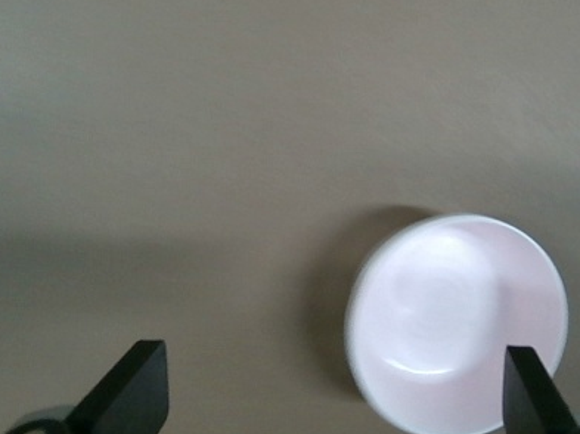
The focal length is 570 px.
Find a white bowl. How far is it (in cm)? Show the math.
Pixel: (458, 287)
Edge pixels: (371, 406), (532, 241)
Span in the image = √((532 − 371)² + (406 − 241)²) = 231 px
Physical span ≈ 12.0 cm
Depth = focal length × physical span / span in the image = 570 × 12.0 / 231 = 29.6 cm
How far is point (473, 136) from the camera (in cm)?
33.3
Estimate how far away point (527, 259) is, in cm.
31.4
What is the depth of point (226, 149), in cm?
30.2
